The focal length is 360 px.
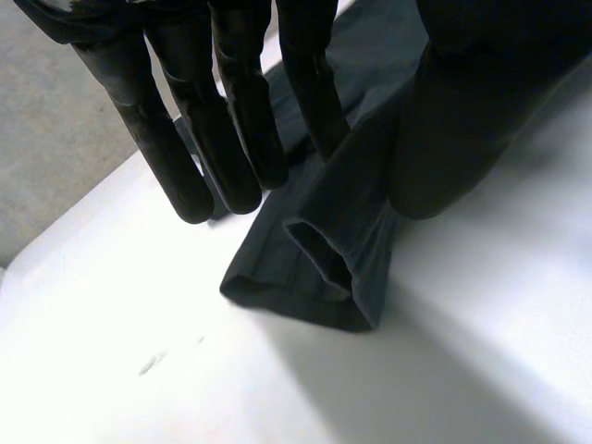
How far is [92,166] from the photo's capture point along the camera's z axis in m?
0.73

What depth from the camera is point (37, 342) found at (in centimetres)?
48.1

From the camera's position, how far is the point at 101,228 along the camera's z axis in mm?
598

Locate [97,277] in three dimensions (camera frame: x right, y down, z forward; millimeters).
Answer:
(-281, 73, 508)

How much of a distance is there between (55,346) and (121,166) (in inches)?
15.71

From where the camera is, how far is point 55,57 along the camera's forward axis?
637 millimetres

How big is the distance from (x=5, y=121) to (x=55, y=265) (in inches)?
11.12

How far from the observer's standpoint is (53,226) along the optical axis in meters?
0.72

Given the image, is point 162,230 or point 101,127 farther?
point 101,127

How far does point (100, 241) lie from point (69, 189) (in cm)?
23.7

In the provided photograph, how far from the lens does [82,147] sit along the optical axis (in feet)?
2.33

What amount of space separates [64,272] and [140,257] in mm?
169

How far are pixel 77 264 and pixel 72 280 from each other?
1.39 inches

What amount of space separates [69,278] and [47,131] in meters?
0.31

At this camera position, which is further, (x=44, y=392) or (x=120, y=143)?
(x=120, y=143)

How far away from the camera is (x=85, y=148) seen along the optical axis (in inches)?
28.06

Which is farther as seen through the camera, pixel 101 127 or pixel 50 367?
pixel 101 127

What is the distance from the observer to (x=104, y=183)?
72.9cm

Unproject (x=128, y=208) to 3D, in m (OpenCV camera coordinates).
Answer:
(-0.279, -0.027, 0.599)

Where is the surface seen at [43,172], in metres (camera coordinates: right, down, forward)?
(-0.490, -0.101, 0.694)

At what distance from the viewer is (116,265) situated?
0.51 meters
